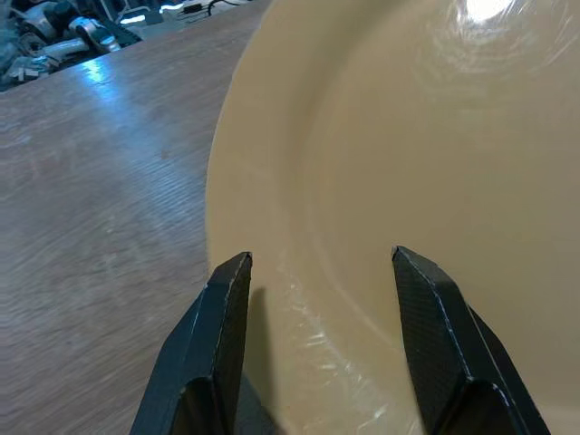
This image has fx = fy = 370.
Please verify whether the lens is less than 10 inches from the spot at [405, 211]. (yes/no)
yes
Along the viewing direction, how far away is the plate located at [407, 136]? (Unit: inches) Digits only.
5.0
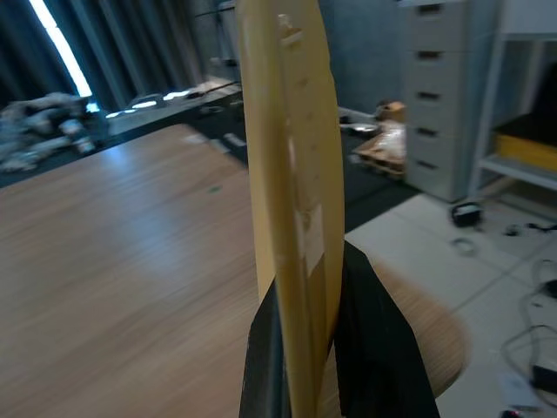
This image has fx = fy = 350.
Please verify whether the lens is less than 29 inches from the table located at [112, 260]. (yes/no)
yes
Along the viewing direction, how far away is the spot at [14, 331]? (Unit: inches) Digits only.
11.5
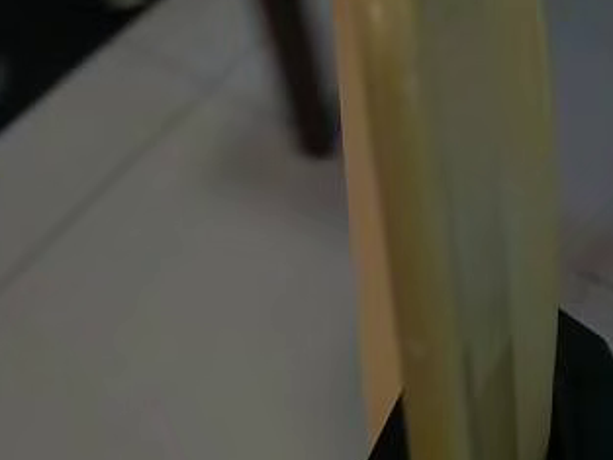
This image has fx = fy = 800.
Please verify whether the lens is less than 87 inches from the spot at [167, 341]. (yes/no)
yes
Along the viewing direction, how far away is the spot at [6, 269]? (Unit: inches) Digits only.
41.1
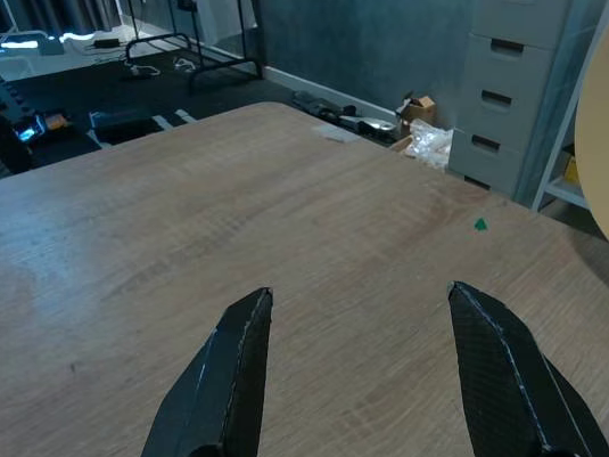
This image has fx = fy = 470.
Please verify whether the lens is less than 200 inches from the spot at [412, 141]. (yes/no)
yes
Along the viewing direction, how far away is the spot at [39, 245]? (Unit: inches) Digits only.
14.3
